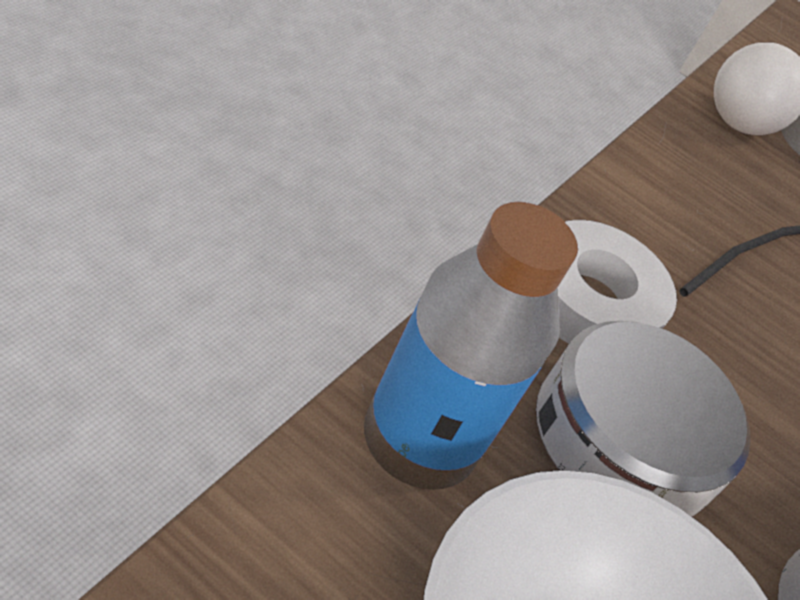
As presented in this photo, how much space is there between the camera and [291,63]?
77.50 inches

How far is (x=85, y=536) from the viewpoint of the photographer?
3.946 ft

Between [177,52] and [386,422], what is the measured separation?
166.4 cm

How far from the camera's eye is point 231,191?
1676 mm

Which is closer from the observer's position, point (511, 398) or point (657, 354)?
point (511, 398)

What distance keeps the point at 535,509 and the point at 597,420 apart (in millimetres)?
53

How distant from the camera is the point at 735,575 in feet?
1.107

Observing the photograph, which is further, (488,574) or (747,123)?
(747,123)

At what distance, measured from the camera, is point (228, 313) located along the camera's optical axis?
1499 mm

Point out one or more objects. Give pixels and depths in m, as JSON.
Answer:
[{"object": "bottle", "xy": [471, 348], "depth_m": 0.317}]

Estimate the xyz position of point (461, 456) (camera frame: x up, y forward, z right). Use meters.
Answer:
(-0.058, 0.362, 0.023)

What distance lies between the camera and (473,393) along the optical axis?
0.331 m

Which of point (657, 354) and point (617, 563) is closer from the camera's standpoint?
point (617, 563)

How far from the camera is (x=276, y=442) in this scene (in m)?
0.371

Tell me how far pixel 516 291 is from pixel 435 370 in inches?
1.72

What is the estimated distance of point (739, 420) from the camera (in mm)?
402

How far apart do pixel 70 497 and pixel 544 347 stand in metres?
1.046

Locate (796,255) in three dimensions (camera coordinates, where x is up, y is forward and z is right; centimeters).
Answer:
(2.5, 55.4, 22.7)
